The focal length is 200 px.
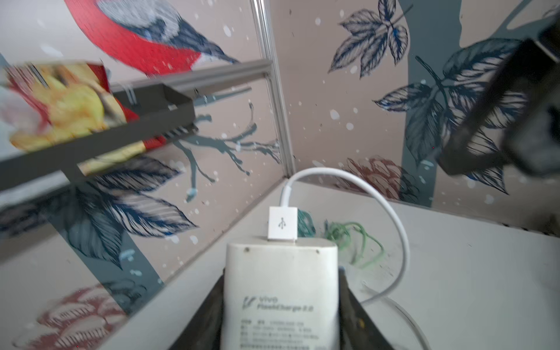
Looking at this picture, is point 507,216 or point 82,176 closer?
point 82,176

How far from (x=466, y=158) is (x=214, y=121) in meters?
0.58

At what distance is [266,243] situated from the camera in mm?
81

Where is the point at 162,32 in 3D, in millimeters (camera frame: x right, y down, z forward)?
(-271, -301, 457)

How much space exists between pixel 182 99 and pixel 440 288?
1.956ft

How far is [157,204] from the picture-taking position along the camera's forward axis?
499 millimetres

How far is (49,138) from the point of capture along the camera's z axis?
249 mm

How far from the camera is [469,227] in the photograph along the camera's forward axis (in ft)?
1.51

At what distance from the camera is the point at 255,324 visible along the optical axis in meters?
0.07

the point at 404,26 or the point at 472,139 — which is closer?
the point at 472,139

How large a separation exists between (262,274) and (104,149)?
32.1cm

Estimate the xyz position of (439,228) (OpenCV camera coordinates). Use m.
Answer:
(0.388, 0.130, 0.474)

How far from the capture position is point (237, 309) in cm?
7.2

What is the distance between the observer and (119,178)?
1.421ft

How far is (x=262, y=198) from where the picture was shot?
0.76 metres

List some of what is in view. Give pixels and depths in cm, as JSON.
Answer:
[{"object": "charger", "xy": [280, 288], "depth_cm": 7.3}]

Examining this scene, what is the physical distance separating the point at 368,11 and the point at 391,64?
0.13m

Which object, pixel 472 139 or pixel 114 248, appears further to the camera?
pixel 114 248
